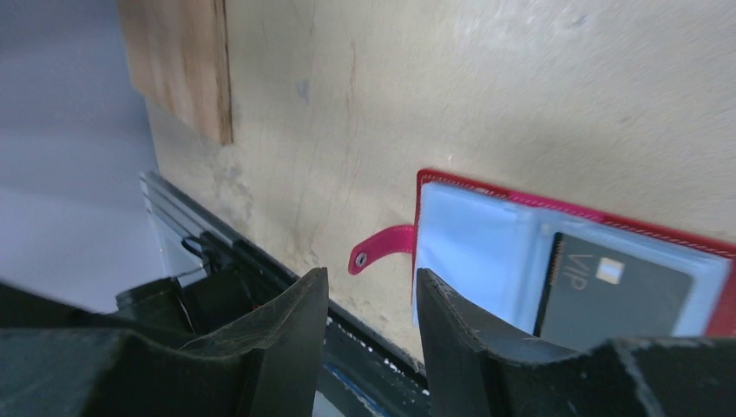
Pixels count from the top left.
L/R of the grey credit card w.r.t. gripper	Right
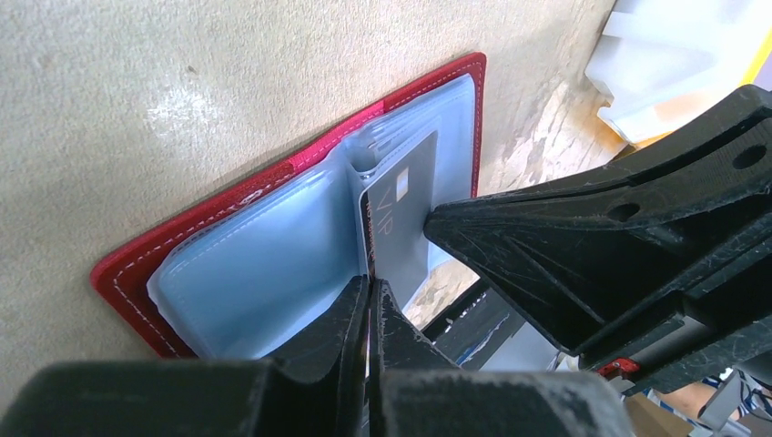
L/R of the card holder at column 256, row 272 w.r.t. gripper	Left
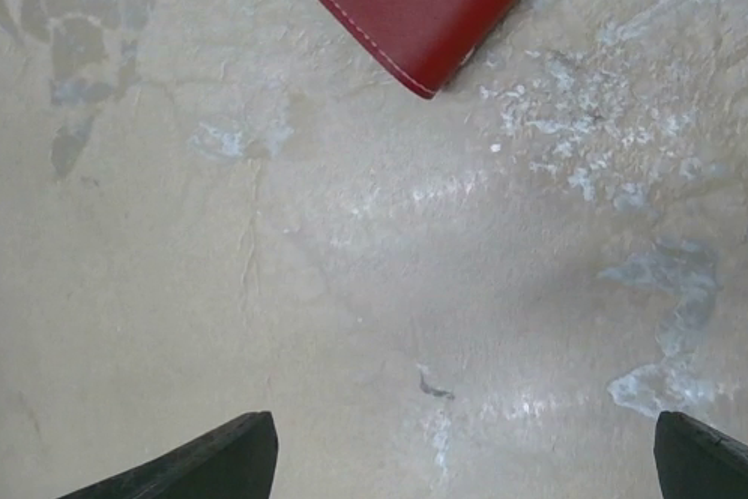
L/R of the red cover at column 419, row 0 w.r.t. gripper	Left
